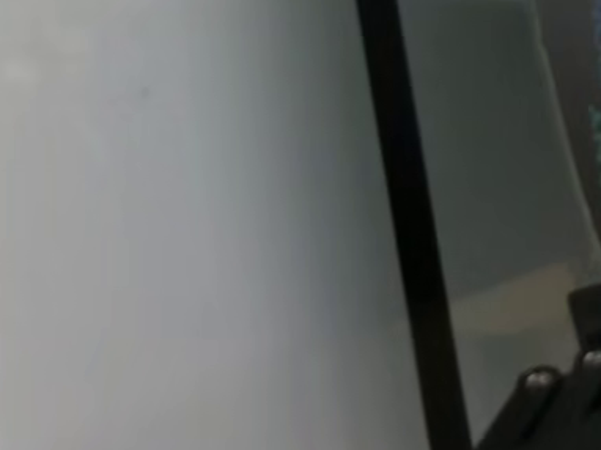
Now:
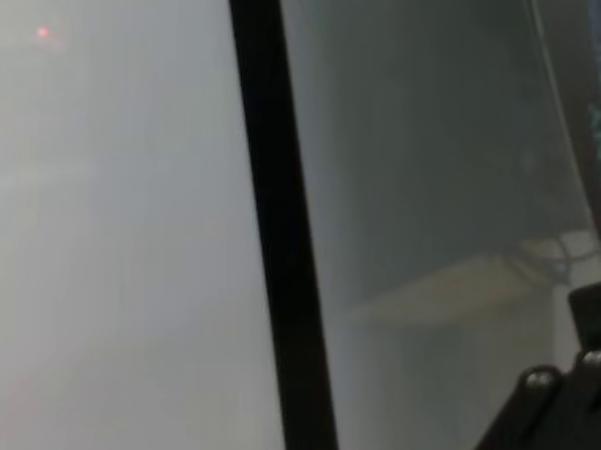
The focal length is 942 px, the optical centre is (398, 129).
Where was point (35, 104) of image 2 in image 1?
[144, 169]
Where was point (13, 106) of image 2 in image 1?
[125, 172]
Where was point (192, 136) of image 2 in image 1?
[280, 190]
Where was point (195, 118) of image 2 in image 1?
[282, 174]
